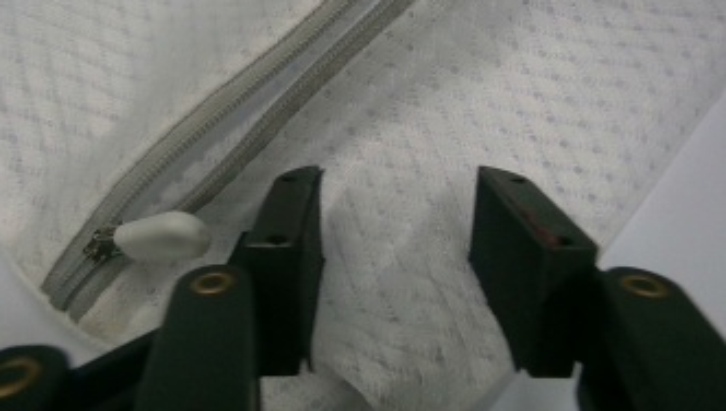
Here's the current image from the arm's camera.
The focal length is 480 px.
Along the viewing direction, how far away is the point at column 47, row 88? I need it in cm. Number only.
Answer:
12.6
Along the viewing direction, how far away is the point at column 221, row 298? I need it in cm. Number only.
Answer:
6.5
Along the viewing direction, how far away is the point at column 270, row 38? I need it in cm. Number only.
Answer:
13.0
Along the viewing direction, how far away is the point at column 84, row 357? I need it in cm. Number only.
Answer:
10.5
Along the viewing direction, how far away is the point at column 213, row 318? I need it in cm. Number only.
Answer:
6.2
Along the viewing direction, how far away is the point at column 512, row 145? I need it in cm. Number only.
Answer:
12.5
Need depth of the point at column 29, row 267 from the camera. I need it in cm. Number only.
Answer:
11.1
